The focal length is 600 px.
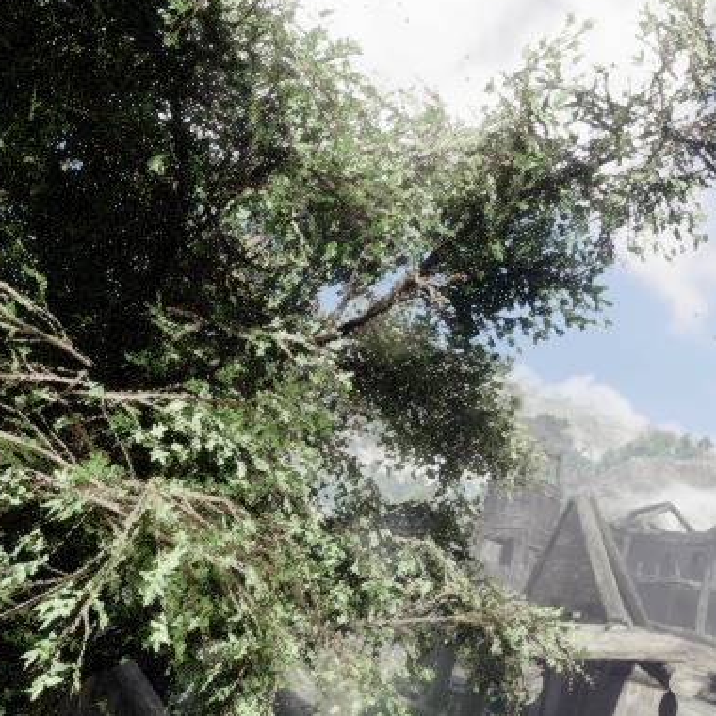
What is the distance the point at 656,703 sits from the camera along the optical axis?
984 cm

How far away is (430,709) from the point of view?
13550 millimetres

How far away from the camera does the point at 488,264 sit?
5754 millimetres

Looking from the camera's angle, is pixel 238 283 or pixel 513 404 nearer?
pixel 238 283

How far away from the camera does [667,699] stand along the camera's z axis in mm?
8222

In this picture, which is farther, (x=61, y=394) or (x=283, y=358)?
(x=283, y=358)

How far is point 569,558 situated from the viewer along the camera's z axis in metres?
14.8

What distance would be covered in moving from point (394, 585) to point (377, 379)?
2.55 metres

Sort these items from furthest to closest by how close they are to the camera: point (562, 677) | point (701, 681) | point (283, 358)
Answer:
1. point (562, 677)
2. point (701, 681)
3. point (283, 358)

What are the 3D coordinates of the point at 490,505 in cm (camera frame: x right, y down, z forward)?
(854, 952, 3697)

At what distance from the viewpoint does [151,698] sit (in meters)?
13.1

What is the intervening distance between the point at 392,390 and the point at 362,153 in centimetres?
281

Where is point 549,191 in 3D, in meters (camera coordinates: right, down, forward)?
(1.53, -1.28, 4.85)

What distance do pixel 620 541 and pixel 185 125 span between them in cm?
3729

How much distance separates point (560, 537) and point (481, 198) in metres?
13.7

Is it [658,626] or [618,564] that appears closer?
[618,564]

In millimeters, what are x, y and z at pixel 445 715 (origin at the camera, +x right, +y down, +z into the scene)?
(2032, 8200, 12857)

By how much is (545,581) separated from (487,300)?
13.7 m

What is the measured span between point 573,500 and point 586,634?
7376 millimetres

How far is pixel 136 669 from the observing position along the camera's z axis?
13589 mm

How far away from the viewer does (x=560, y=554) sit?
15.8 m

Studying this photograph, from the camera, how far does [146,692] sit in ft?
43.2

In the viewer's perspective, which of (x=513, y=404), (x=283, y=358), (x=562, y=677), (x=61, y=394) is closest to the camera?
(x=61, y=394)
